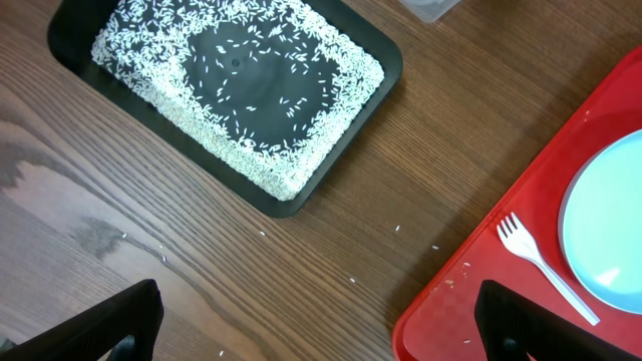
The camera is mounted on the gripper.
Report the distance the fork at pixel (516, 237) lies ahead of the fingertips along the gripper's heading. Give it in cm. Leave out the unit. 19.7
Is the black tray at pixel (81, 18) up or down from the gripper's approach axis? up
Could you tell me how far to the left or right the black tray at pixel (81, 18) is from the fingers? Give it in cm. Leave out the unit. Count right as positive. -22.0
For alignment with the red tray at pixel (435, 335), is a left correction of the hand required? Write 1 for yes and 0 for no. 0
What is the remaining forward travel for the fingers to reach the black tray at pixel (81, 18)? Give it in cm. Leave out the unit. 26.0
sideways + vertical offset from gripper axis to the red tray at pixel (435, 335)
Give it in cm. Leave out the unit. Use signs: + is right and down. (12.3, 22.8)
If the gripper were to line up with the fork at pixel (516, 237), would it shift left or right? right
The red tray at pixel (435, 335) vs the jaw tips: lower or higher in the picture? lower
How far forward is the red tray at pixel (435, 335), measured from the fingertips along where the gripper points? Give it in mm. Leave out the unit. 168
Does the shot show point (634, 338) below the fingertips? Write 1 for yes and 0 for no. 1
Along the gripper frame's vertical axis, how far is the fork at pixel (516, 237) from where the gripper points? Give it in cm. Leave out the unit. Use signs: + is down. 12.2
